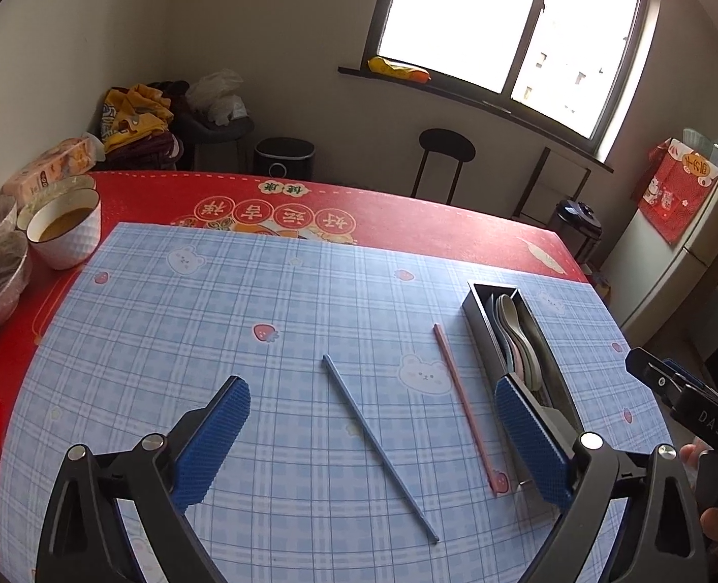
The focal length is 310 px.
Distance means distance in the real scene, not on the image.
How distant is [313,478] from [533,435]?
227 millimetres

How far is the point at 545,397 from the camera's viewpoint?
334mm

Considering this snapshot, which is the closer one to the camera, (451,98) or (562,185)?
(451,98)

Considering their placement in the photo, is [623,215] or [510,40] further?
[623,215]

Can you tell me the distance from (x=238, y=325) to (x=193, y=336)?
5.5 centimetres

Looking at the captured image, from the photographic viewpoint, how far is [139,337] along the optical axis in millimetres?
296

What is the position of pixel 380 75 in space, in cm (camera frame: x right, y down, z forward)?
(7.8, -84.7, 101.7)

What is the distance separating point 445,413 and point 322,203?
0.427 meters

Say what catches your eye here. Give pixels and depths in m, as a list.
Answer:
- red cloth [424, 215]: 0.621 m
- blue chopstick [378, 447]: 0.270 m
- blue checked mat [251, 336]: 0.336 m
- metal utensil tray [480, 306]: 0.388 m
- pink chopstick [466, 403]: 0.321 m
- stool [447, 143]: 1.162 m

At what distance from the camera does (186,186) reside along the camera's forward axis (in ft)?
1.750

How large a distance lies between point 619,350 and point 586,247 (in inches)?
37.48

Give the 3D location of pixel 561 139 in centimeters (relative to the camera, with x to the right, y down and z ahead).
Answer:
(101.0, -76.6, 119.7)

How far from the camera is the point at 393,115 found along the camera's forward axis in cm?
114.1

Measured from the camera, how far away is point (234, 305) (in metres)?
0.361

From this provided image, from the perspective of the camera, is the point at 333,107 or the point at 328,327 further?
the point at 333,107

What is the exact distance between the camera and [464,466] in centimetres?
27.0

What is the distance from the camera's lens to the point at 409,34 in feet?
3.322

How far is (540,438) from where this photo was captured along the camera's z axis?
0.234 feet
